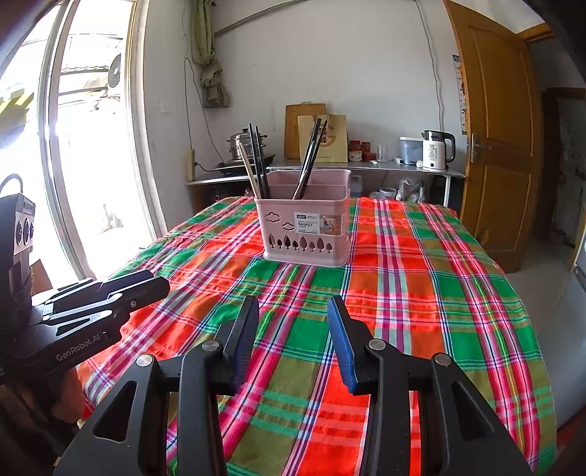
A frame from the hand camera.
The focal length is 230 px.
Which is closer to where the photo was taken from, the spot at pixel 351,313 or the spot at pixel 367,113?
spot at pixel 351,313

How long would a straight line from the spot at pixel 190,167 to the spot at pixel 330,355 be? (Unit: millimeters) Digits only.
1612

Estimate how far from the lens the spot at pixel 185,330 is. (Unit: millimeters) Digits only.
252

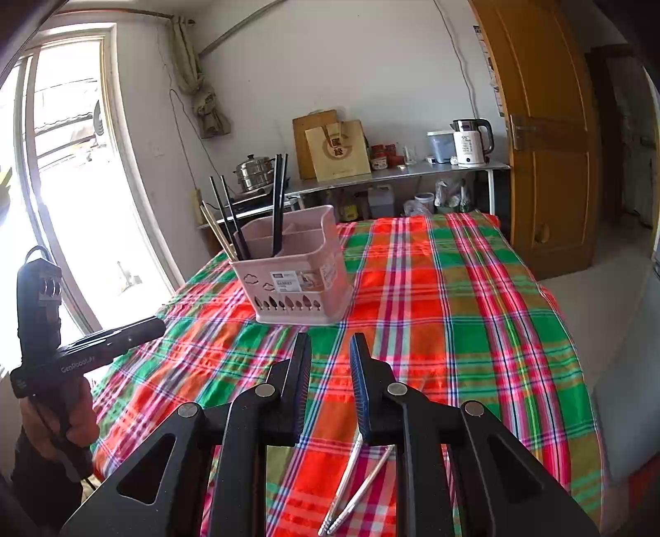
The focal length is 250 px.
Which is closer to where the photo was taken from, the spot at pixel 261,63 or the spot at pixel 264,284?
spot at pixel 264,284

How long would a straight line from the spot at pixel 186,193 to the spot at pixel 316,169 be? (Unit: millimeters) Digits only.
849

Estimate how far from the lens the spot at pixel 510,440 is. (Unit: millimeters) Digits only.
46

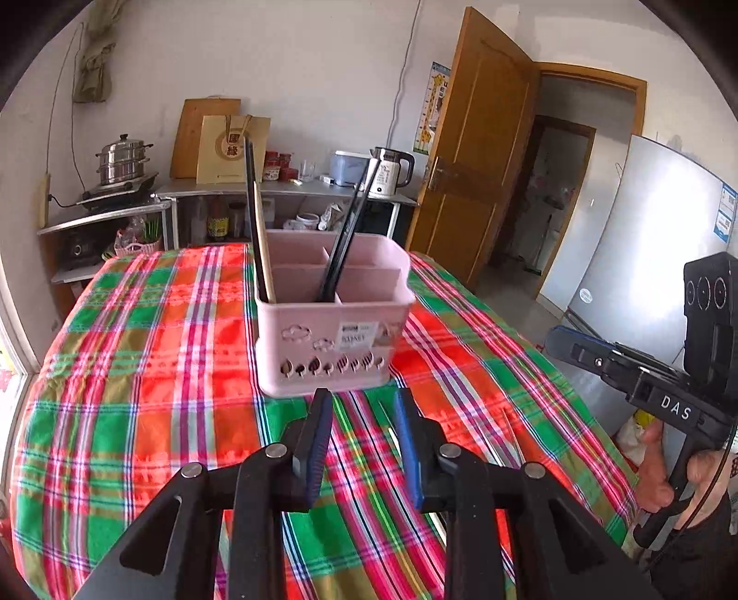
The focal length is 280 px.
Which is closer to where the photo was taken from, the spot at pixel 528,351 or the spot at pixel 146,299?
spot at pixel 146,299

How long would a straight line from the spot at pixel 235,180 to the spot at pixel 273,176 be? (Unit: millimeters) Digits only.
210

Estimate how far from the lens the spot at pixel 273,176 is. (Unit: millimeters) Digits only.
1207

